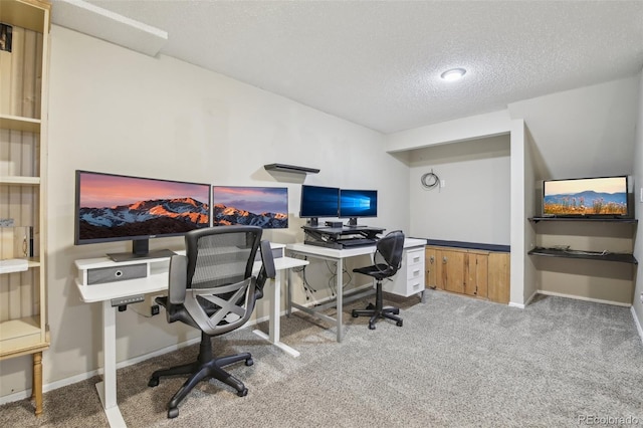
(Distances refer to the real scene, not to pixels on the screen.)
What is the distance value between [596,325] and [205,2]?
173 inches

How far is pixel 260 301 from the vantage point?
311cm

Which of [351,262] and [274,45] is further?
[351,262]

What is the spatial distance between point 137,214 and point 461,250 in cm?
373

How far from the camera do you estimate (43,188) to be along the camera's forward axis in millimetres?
1678

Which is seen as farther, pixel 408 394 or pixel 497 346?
pixel 497 346

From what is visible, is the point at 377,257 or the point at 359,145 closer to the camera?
the point at 377,257

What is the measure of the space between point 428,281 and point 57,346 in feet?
13.3

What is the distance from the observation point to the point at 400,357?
7.82 feet

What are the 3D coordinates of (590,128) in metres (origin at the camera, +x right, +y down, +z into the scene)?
(3.02, -0.96, 3.36)

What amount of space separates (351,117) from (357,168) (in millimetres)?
696

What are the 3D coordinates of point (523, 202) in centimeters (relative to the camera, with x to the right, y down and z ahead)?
(238, -14, 353)

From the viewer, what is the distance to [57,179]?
1987 mm

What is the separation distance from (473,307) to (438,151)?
248cm

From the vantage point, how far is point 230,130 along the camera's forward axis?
2.87 metres

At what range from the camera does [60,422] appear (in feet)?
5.43

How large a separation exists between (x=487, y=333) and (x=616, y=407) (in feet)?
3.58

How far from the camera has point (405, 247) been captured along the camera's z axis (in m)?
3.38

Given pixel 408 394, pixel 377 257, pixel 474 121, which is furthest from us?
pixel 474 121

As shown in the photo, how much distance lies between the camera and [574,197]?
12.3ft

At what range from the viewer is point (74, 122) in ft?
6.72

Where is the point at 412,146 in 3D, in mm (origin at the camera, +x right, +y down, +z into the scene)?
(1353, -1009, 4457)

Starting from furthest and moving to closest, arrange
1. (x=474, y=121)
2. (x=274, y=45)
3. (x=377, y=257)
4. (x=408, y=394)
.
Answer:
(x=474, y=121) → (x=377, y=257) → (x=274, y=45) → (x=408, y=394)
